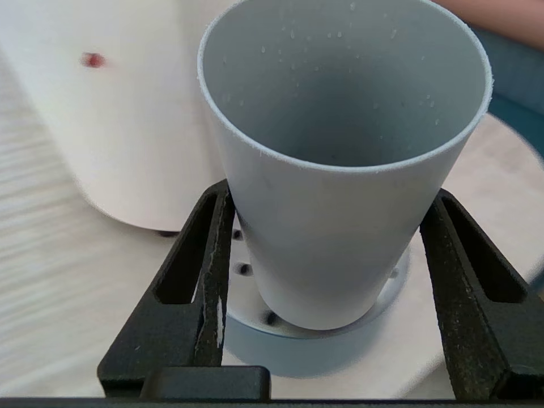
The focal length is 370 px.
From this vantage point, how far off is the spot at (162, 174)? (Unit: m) 0.249
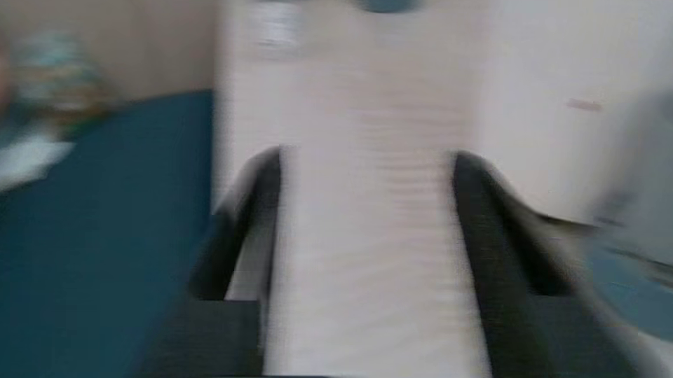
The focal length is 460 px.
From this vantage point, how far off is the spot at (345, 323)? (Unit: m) 0.383
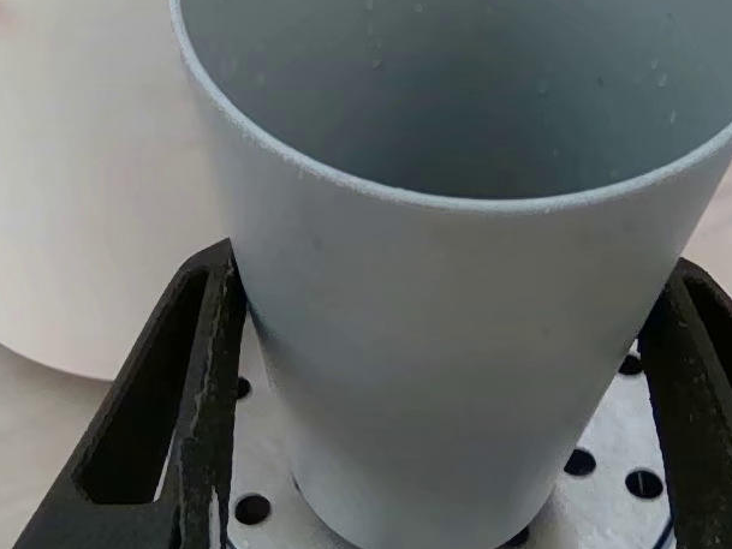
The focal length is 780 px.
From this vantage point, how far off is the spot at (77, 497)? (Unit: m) 0.085
